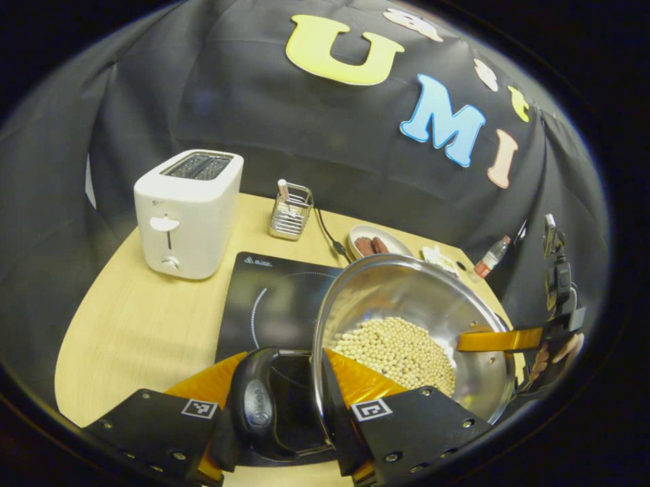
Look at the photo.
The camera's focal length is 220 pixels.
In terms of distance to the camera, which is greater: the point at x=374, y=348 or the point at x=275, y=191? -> the point at x=275, y=191
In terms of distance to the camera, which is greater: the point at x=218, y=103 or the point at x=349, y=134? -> the point at x=349, y=134
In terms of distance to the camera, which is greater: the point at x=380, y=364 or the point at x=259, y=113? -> the point at x=259, y=113
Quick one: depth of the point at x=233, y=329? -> around 7.3 inches
